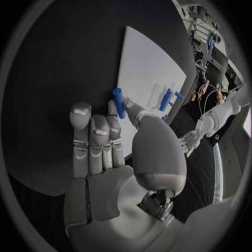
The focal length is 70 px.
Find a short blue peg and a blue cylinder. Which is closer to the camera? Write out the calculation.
Short blue peg: pixel (119, 102), depth ≈ 12.0 cm
Blue cylinder: pixel (166, 99), depth ≈ 18.1 cm
Depths: 12.0 < 18.1
Answer: short blue peg
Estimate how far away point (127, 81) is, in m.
0.115
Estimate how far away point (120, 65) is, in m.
0.091
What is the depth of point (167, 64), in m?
0.140
